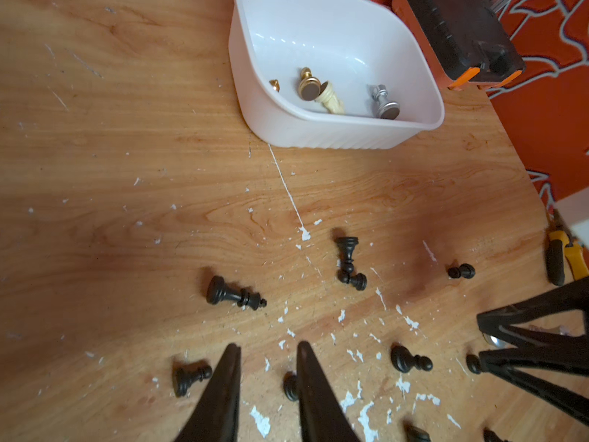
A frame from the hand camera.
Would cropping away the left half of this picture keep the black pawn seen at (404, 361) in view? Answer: yes
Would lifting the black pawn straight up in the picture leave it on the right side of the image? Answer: yes
